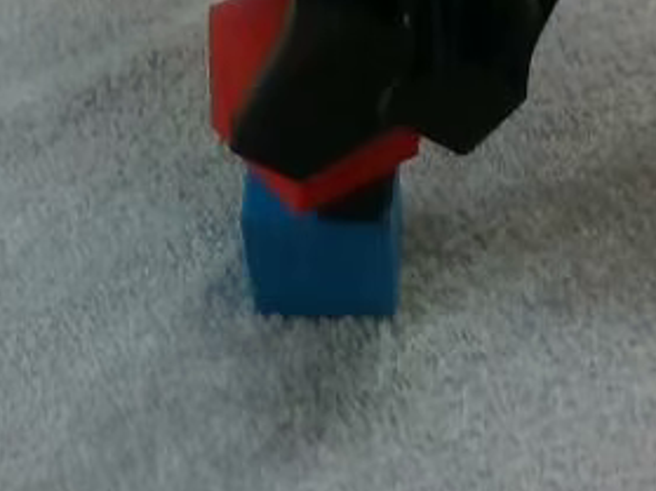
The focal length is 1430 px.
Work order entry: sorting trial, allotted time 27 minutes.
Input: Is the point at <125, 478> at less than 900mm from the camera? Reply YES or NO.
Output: YES
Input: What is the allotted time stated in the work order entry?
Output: 27 minutes
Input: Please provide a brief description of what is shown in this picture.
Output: A black gripper holds a red block above a blue block on a grey, textured fabric surface.
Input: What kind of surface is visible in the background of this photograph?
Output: The surface is a grey, fuzzy fabric resembling carpet or towelling.
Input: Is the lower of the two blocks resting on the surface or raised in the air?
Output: It is resting on the surface.
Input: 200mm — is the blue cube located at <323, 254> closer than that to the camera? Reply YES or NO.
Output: NO
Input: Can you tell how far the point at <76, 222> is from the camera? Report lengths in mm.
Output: About 431mm
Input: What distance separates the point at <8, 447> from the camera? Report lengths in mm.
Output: About 380mm
